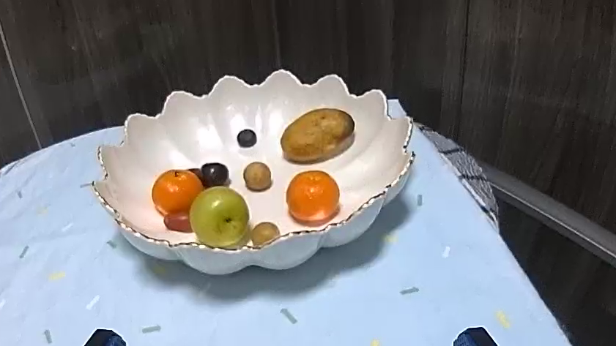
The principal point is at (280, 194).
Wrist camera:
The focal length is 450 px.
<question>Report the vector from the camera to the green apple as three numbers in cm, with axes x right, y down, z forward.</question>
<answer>(-5.5, 0.5, 34.9)</answer>
